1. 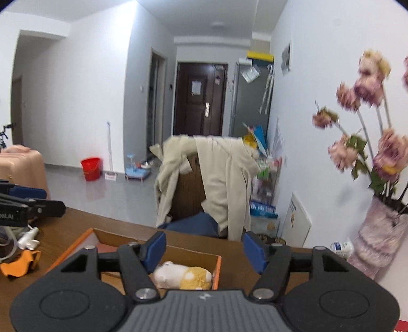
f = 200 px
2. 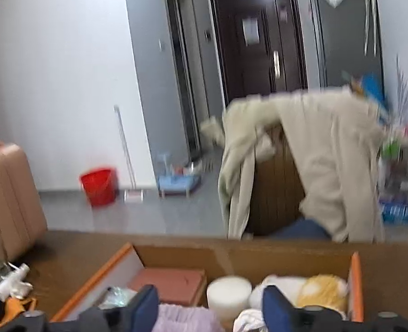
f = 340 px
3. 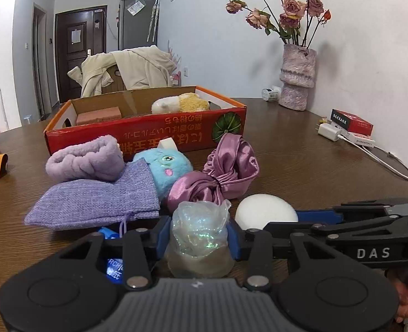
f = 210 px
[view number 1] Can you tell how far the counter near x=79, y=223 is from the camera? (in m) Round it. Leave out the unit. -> 0.5
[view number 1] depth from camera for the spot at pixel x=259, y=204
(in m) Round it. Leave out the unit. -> 1.8
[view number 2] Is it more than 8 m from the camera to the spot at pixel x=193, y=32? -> no
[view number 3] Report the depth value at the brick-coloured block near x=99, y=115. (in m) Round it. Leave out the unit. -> 0.4
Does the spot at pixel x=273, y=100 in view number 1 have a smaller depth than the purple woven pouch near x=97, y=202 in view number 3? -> no
